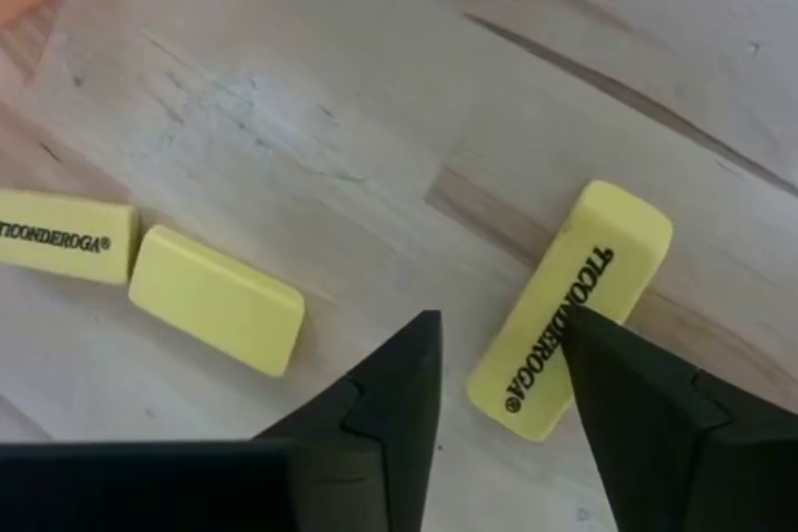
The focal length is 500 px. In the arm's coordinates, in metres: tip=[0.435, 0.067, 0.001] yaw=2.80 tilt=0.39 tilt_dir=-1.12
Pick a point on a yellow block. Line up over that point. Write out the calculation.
Yellow block: at (606, 253)
Where the gripper would land: (522, 328)
Gap right in the image: about 0.018 m
Gap up in the image: about 0.018 m
Image right, in the arm's axes = (cos(yaw), sin(yaw)) = (cos(2.80), sin(2.80)) = (-0.942, 0.335)
Image up, in the arm's axes = (-sin(yaw), cos(yaw)) = (-0.335, -0.942)
Move = gap right * image right + gap up * image up = 0.018 * (-0.942, 0.335) + 0.018 * (-0.335, -0.942) = (-0.023, -0.011) m
New position = tip + move = (0.435, 0.067) + (-0.023, -0.011) = (0.412, 0.056) m
Distance to move = sqrt((-0.023)^2 + (-0.011)^2) = 0.025 m
Lined up already (within 0.02 m)? 0.025 >= 0.02, so no
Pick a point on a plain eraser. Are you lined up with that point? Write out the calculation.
Plain eraser: at (59, 233)
Where the gripper would land: (522, 328)
Gap right in the image: about -0.131 m
Gap up in the image: about 0.020 m
Image right, in the arm's axes = (cos(yaw), sin(yaw)) = (cos(2.80), sin(2.80)) = (-0.942, 0.335)
Image up, in the arm's axes = (-sin(yaw), cos(yaw)) = (-0.335, -0.942)
Move = gap right * image right + gap up * image up = -0.131 * (-0.942, 0.335) + 0.020 * (-0.335, -0.942) = (0.117, -0.063) m
New position = tip + move = (0.435, 0.067) + (0.117, -0.063) = (0.552, 0.004) m
Distance to move = sqrt(0.117^2 + (-0.063)^2) = 0.133 m
Lined up (within 0.02 m)? 0.133 >= 0.02, so no
